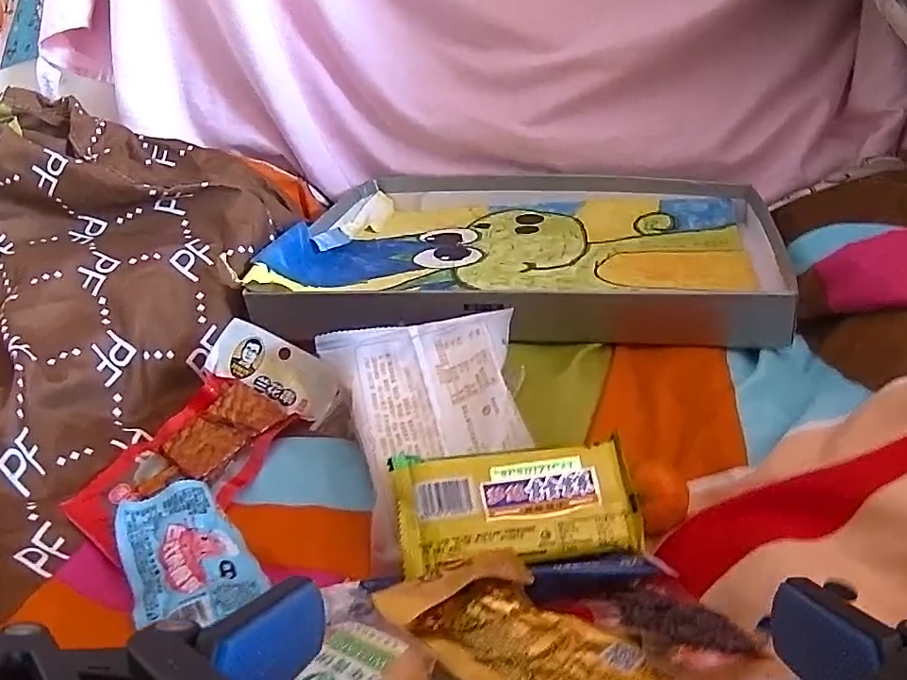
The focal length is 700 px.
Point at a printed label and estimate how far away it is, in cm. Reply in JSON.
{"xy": [269, 378], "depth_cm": 38.0}
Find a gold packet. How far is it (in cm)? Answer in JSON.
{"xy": [552, 666], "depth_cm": 23.0}
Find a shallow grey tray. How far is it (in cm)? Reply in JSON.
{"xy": [542, 326], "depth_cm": 40.0}
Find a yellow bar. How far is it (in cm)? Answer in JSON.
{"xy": [514, 505], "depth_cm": 30.4}
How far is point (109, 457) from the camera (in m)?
0.339
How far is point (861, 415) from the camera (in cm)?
32.3
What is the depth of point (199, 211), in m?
0.450
